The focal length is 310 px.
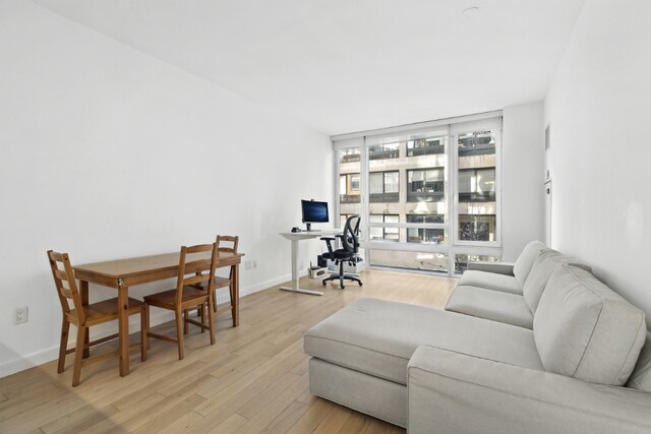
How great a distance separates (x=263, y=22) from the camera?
2.50m

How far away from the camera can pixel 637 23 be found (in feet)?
4.50

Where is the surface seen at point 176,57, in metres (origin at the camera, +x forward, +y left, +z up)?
(3.08, 1.49, 1.60)

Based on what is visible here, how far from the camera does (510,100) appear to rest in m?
4.26

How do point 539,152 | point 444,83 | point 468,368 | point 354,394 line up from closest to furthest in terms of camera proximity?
point 468,368
point 354,394
point 444,83
point 539,152

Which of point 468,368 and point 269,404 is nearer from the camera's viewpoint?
point 468,368

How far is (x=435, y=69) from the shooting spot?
3.33m

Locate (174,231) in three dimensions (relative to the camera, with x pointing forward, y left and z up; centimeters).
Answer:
(329, 162, -15)

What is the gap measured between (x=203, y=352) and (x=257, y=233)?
206cm

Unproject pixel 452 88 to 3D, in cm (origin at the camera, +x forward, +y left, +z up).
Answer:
(384, -158, 160)

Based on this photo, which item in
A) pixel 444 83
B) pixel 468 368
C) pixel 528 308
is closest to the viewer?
pixel 468 368

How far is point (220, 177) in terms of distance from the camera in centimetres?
382

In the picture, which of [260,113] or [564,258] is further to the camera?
[260,113]

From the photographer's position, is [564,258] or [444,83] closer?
[564,258]

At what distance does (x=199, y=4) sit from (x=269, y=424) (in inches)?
112

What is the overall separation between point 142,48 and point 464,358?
11.7 feet

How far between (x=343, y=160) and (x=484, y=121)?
262 cm

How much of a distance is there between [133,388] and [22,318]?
1075 millimetres

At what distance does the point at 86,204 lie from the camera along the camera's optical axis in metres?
2.60

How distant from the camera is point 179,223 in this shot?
335 centimetres

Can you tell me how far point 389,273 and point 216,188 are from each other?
3286 mm

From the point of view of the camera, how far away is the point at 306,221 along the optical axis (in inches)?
187

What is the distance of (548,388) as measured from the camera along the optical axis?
3.53 feet
